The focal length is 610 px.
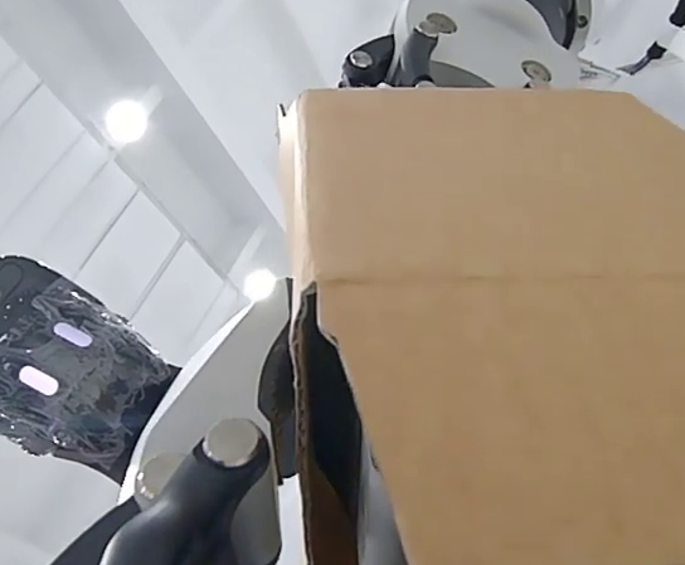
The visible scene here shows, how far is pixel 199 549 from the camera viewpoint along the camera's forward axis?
0.254ft

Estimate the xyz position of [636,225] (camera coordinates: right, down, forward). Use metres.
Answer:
(0.050, -0.010, 0.104)

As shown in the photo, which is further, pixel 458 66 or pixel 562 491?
pixel 458 66

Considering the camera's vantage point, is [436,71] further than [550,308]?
Yes

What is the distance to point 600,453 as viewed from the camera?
2.82 inches

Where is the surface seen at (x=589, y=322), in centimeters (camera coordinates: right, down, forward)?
(3.5, 0.6, 8.7)

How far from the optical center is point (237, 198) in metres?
4.616

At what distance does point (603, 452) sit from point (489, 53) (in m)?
0.170

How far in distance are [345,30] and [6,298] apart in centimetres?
516.0

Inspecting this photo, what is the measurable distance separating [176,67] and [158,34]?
8.91 inches

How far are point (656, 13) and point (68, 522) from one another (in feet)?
14.482

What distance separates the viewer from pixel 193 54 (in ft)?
13.907

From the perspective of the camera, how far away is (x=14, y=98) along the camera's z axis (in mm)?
3429

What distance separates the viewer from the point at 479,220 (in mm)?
105

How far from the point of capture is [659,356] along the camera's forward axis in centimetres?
8.3

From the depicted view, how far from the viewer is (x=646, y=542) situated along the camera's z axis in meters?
0.064

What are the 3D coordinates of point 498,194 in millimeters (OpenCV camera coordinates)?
(27, -16, 111)

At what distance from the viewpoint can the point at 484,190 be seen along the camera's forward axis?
0.368ft

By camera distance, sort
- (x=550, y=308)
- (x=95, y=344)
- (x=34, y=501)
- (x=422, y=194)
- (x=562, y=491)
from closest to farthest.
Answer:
(x=562, y=491), (x=550, y=308), (x=422, y=194), (x=95, y=344), (x=34, y=501)

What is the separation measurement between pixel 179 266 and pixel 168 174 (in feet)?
2.118

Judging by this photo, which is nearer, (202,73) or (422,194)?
(422,194)

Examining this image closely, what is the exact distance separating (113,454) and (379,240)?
503mm

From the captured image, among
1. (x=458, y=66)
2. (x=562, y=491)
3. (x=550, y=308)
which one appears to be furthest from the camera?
(x=458, y=66)
